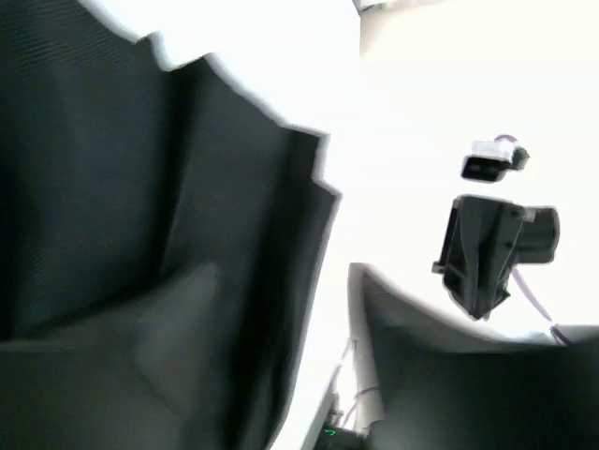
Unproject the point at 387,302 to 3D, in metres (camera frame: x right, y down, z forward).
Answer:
(0.025, 0.020, 0.098)

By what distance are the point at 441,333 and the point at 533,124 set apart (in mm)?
792

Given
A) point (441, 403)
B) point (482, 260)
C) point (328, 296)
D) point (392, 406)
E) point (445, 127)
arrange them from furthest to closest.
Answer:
point (445, 127)
point (328, 296)
point (482, 260)
point (392, 406)
point (441, 403)

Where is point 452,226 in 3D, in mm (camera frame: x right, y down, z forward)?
(175, -2, 400)

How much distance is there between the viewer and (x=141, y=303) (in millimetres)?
97

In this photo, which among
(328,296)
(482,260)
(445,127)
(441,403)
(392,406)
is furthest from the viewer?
(445,127)

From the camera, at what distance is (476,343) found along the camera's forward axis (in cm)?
6.5

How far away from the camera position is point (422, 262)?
2.691 feet

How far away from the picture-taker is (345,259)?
766 millimetres

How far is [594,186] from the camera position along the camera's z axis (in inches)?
26.81

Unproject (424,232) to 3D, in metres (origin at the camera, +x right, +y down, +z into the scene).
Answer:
(0.291, 0.010, 0.808)

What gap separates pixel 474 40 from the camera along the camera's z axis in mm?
711

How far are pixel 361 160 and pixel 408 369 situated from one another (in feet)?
2.613

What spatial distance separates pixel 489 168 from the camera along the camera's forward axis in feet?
1.275

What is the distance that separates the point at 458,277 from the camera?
38.1cm

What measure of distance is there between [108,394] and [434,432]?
0.057 m

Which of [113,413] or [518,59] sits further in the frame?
[518,59]

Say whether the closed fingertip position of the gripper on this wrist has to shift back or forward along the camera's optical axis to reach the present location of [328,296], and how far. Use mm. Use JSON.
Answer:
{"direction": "forward", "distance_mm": 496}

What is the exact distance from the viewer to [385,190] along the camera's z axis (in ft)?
2.704

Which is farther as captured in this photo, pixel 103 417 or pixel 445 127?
pixel 445 127

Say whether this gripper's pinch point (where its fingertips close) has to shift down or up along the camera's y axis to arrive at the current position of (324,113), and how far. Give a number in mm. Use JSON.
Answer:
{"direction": "up", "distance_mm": 190}

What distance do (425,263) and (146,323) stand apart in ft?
2.648

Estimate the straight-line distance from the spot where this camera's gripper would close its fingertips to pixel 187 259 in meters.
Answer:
0.042

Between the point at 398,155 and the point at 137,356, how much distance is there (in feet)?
2.605

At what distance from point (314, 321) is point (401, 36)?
605 millimetres

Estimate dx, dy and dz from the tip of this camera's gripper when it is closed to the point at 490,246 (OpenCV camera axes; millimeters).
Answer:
(210, 1, 227)

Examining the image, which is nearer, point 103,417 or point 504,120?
point 103,417
